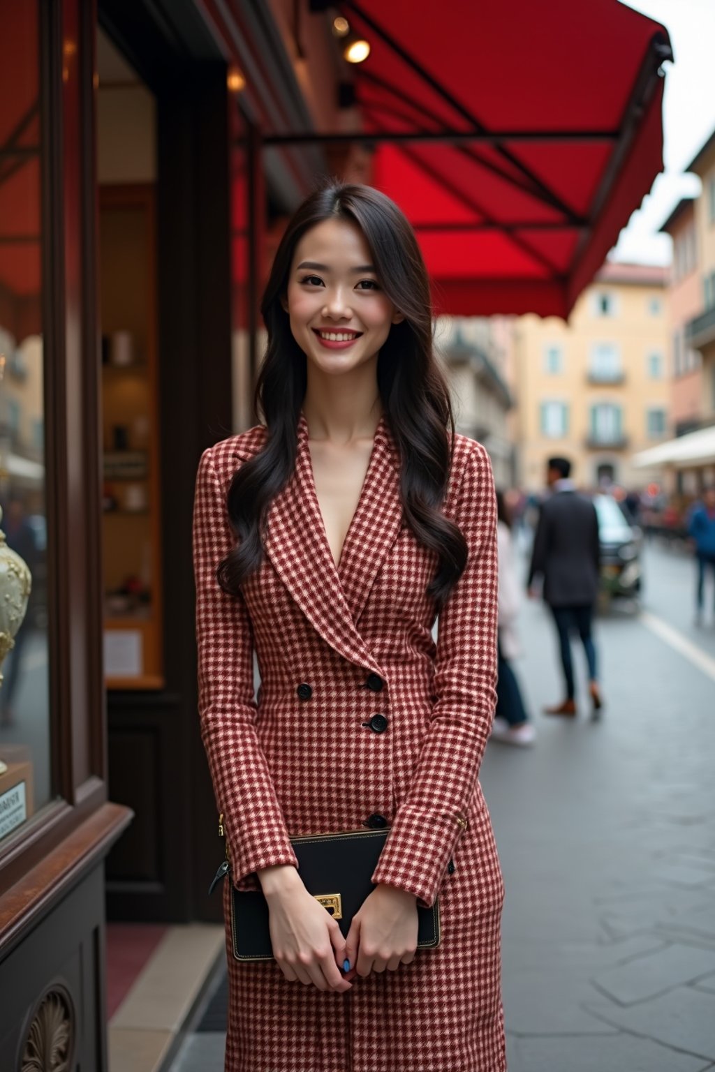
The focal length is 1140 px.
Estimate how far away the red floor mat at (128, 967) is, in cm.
435.9
